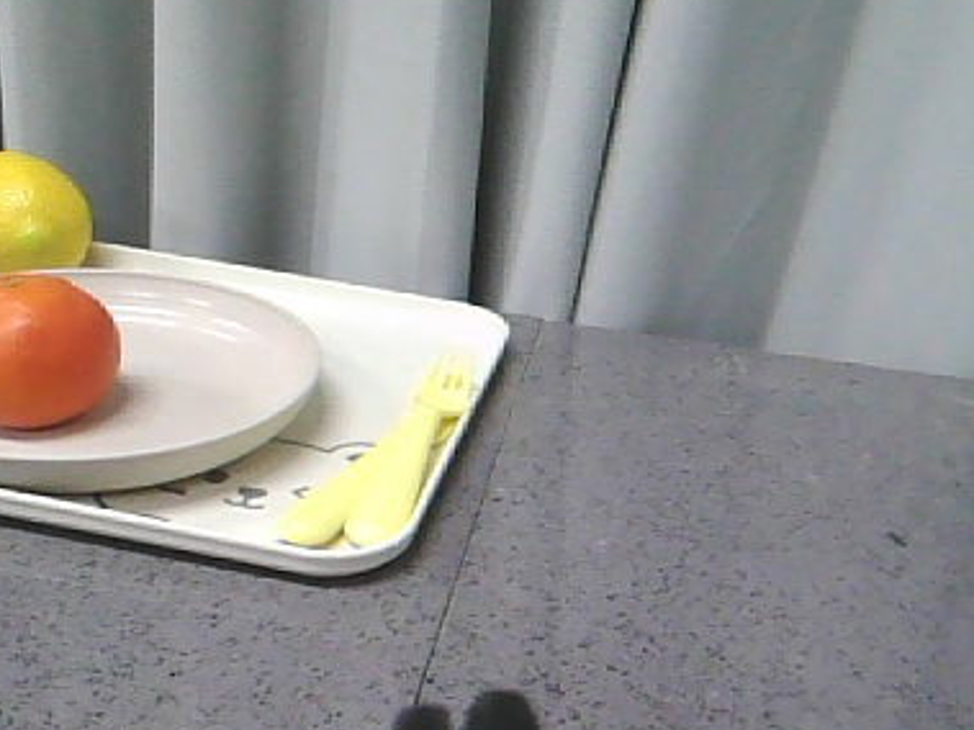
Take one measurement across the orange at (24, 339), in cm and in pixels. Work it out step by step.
True span ≈ 6.2 cm
Opposite edges: (24, 276), (24, 427)
Span in the image = 427 - 276 = 151 px
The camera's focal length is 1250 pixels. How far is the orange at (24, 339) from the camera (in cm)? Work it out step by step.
Distance from the camera = focal length × true span / span in the image = 1250 × 6.2 / 151 = 51.3 cm
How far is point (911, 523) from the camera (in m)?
0.521
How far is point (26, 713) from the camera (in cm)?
37.5
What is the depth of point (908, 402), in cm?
63.8
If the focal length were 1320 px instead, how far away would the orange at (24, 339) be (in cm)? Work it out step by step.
Distance from the camera = focal length × true span / span in the image = 1320 × 6.2 / 151 = 54.2 cm
